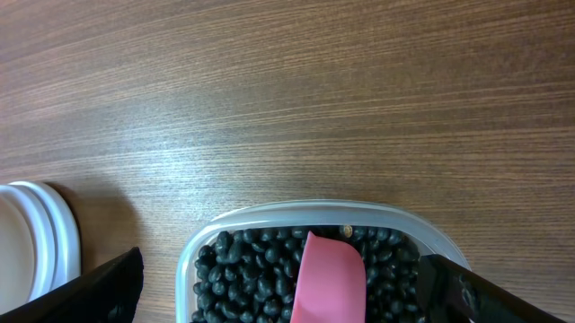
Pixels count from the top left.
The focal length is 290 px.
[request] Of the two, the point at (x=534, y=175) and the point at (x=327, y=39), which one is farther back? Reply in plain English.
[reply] In this photo, of the point at (x=534, y=175) and the point at (x=327, y=39), the more distant one is the point at (x=327, y=39).
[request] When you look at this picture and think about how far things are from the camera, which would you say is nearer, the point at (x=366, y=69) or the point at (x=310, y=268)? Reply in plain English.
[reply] Comparing the point at (x=366, y=69) and the point at (x=310, y=268), the smaller distance from the camera belongs to the point at (x=310, y=268).
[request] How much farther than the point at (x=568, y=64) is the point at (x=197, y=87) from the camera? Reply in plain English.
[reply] From the viewpoint, the point at (x=197, y=87) is farther than the point at (x=568, y=64) by approximately 9.0cm.
